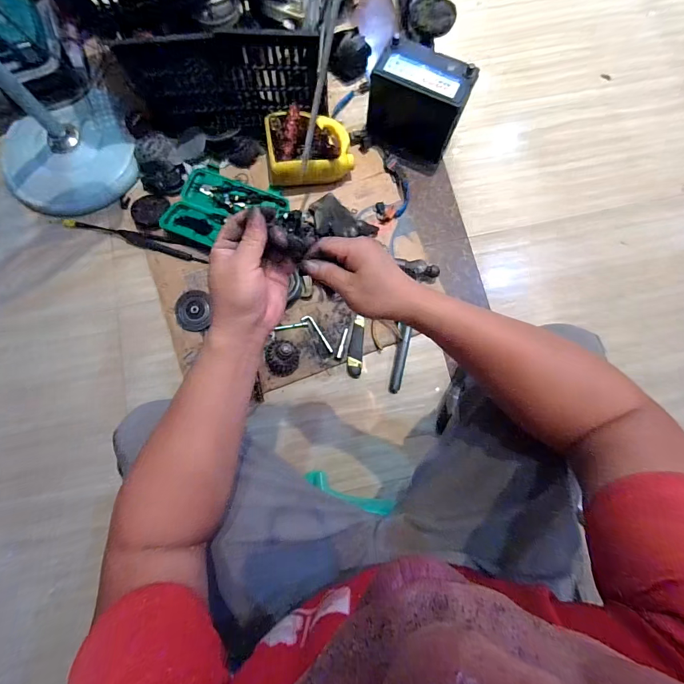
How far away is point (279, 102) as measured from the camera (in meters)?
0.920

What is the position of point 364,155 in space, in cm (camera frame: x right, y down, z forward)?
(6.3, -53.7, 99.6)

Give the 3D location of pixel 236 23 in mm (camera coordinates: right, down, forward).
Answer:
(-258, -778, 821)

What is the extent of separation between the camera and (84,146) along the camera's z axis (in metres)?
0.953

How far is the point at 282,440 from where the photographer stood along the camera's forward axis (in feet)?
2.845

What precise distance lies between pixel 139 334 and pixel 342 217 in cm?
61.1

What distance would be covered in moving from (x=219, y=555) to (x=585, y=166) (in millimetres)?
1241

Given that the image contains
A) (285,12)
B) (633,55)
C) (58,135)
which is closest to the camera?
(285,12)

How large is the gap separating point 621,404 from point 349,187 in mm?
846

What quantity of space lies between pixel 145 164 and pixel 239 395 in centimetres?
92.1

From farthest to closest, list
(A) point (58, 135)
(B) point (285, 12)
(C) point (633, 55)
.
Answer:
1. (C) point (633, 55)
2. (A) point (58, 135)
3. (B) point (285, 12)

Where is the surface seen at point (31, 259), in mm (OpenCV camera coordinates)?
(-834, -221, 920)

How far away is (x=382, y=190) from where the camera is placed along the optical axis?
976 mm

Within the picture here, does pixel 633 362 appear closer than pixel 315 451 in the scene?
No

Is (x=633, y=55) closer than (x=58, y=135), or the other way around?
(x=58, y=135)

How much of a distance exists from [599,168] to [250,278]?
3.651 ft

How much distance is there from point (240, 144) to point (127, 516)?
0.945 meters

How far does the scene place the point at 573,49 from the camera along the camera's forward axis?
1141mm

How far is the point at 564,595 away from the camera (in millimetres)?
401

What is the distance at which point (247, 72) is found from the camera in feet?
2.780

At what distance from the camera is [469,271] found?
960 mm

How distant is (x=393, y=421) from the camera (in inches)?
36.86

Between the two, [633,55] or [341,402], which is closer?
[341,402]
